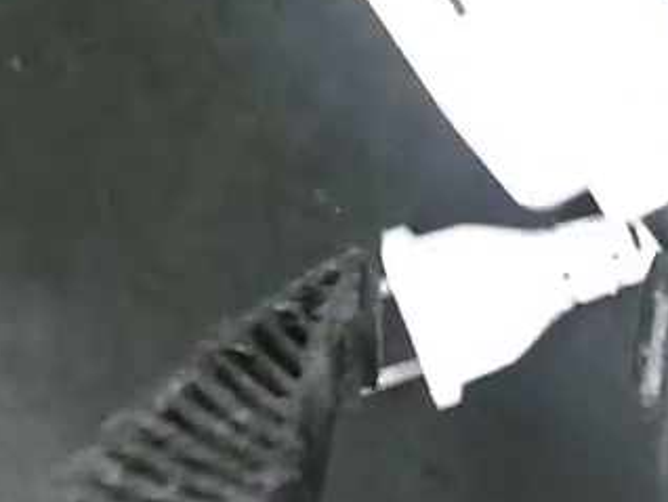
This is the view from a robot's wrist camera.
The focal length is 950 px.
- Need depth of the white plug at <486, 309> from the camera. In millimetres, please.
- 127 millimetres
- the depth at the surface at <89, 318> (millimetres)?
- 167 millimetres
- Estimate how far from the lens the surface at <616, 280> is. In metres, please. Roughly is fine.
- 0.13 metres
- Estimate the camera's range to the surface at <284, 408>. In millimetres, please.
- 104 millimetres
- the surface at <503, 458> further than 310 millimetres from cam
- no
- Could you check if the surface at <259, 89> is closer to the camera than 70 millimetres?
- no
